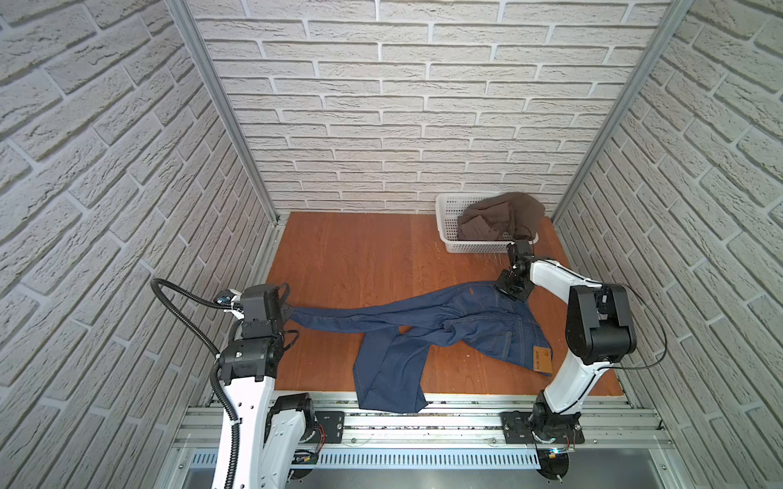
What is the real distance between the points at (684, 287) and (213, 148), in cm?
130.3
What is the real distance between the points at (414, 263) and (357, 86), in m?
0.609
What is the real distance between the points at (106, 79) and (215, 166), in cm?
34.6
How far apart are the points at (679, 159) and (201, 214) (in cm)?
124.2
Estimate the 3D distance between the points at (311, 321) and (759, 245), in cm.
96.0
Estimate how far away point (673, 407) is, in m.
0.735
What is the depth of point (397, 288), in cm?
103.0
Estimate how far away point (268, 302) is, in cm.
53.5
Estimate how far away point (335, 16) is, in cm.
73.9
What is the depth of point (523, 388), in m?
0.832
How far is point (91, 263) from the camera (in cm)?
51.9
